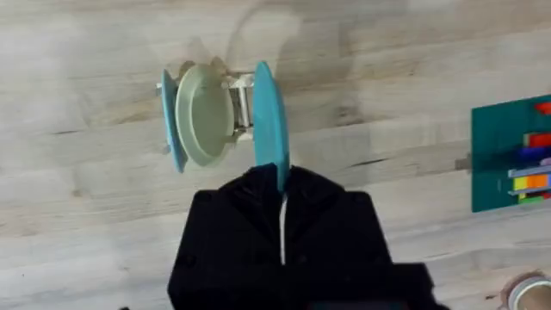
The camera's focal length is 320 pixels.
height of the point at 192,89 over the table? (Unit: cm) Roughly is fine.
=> Its height is 10 cm.
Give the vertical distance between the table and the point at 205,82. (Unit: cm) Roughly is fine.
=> Its height is 7 cm.
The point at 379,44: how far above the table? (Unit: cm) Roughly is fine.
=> Its height is 0 cm.
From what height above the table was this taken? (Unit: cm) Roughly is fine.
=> It's 42 cm up.
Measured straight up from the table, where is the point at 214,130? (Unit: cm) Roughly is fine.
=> It's 7 cm up.
